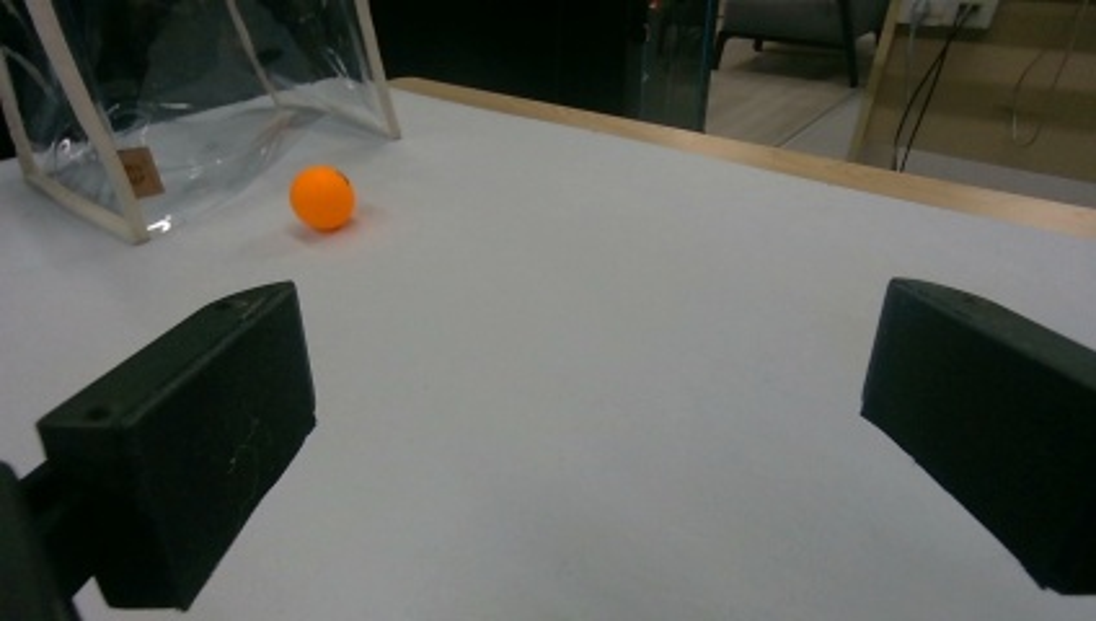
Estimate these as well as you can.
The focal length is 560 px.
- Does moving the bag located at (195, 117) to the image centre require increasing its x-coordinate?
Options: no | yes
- yes
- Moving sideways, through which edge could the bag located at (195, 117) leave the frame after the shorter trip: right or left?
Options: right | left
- left
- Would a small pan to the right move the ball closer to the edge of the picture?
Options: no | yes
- yes
